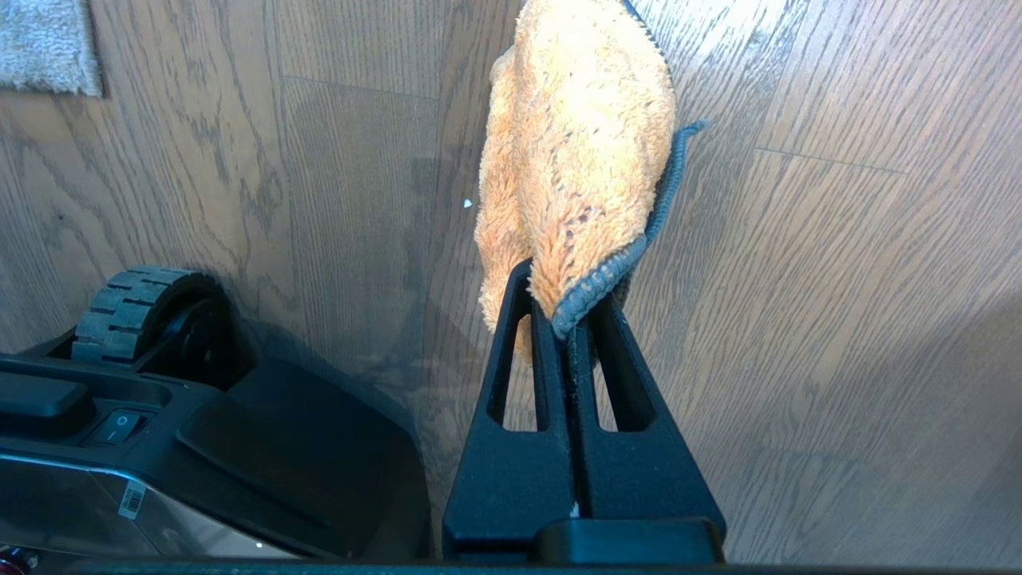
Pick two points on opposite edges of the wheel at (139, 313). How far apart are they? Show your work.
Actual size ~ 6.2 cm
Edge pixels: (114, 277), (157, 339)
Size in the image = sqrt((157 - 114)**2 + (339 - 277)**2) = 75 px
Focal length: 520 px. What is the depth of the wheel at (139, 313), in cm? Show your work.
Depth = focal length * actual size / size in the image = 520 * 6.2 / 75 = 43.0 cm
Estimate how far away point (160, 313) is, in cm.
42.1
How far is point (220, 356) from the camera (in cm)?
51.6
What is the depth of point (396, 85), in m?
0.407
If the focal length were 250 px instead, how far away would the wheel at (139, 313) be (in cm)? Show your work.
Depth = focal length * actual size / size in the image = 250 * 6.2 / 75 = 20.7 cm
